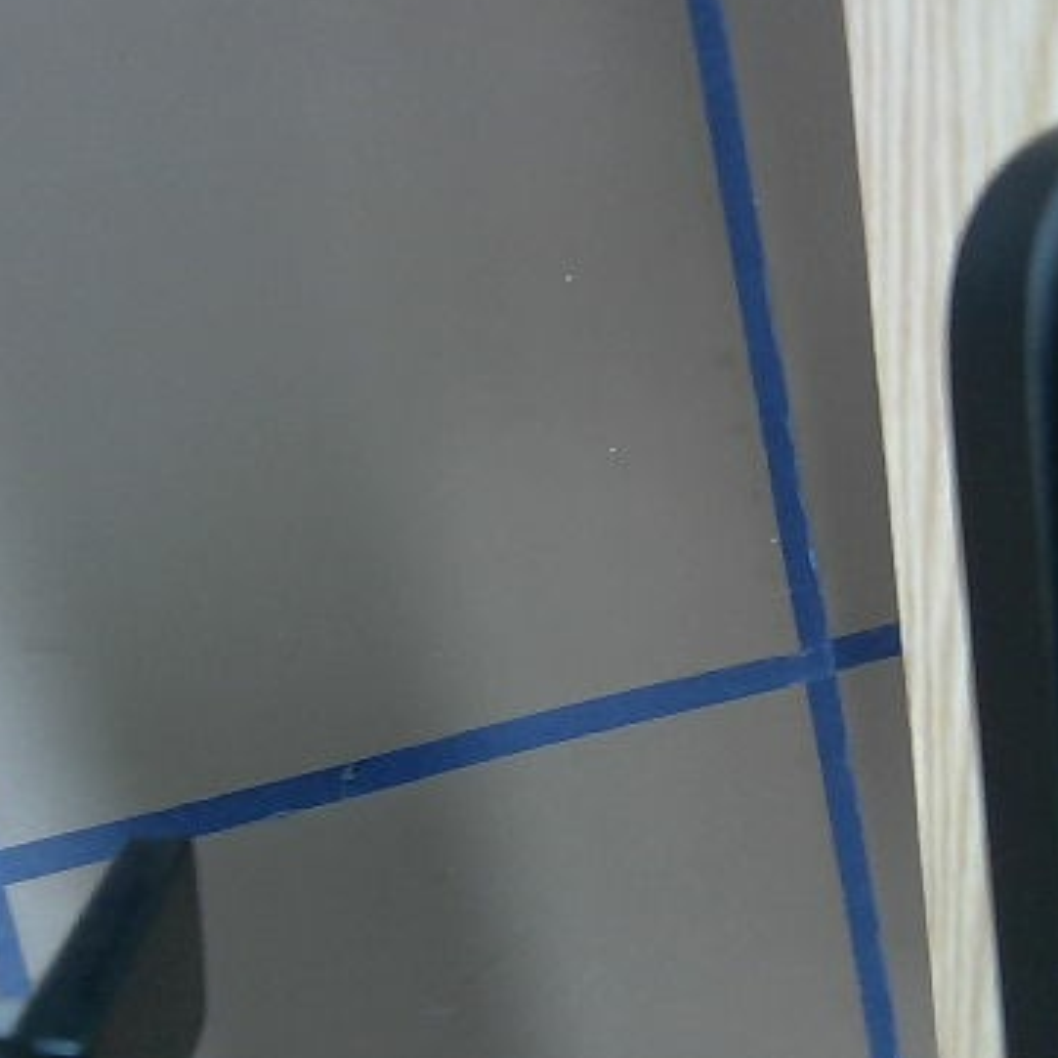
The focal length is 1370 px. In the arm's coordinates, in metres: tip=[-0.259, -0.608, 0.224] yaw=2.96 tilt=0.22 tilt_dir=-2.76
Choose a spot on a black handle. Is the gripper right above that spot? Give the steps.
Black handle: pixel (1047, 716)
Spot straight below the gripper: (424, 606)
Gap right in the image ≈ 0.023 m
Gap up in the image ≈ 0.028 m, after correcting for the viewing angle (in raw pixels, the point is below the landing spot)
Image right, in the arm's axes = (cos(yaw), sin(yaw)) = (cos(2.96), sin(2.96)) = (-0.984, 0.181)
Image up, in the arm's axes = (-sin(yaw), cos(yaw)) = (-0.181, -0.984)
Move = gap right × image right + gap up × image up = 0.023 × (-0.984, 0.181) + 0.028 × (-0.181, -0.984) = (-0.028, -0.023) m
Target = tip + move = (-0.259, -0.608) + (-0.028, -0.023) = (-0.287, -0.631) m
Length of the move = √((-0.028)² + (-0.023)²) = 0.036 m
Lined up (within 0.02 m)? 0.036 ≥ 0.02, so no
